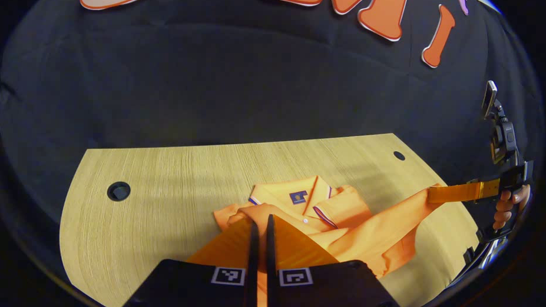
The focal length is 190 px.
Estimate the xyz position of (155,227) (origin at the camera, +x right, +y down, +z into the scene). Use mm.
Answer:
(-202, 156, 262)

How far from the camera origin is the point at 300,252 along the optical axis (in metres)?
0.086

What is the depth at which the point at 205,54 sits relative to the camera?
27.0 centimetres

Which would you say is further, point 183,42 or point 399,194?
point 399,194

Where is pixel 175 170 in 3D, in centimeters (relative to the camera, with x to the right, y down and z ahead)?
(-21.4, 4.8, 37.4)

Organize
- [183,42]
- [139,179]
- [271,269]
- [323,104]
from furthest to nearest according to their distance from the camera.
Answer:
[323,104] → [139,179] → [183,42] → [271,269]

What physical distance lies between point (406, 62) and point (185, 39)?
555 mm

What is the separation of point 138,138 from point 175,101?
15.6 centimetres

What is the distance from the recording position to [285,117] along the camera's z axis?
0.453 metres

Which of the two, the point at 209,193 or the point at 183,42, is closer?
the point at 183,42

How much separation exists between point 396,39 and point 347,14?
0.163 m

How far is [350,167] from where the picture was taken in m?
0.491

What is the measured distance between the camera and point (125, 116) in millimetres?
307

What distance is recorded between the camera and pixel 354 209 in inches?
14.35

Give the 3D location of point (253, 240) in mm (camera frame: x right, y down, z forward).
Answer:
(-10, 58, 99)

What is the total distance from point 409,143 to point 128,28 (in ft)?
3.673

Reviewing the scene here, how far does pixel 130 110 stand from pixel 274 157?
36.2 centimetres

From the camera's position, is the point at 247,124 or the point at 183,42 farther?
the point at 247,124

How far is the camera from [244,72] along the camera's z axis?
0.323 meters

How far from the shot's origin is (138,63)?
0.232m

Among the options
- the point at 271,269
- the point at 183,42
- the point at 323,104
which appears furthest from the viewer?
the point at 323,104

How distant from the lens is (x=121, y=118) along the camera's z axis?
12.04 inches

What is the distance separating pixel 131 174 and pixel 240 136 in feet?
0.941
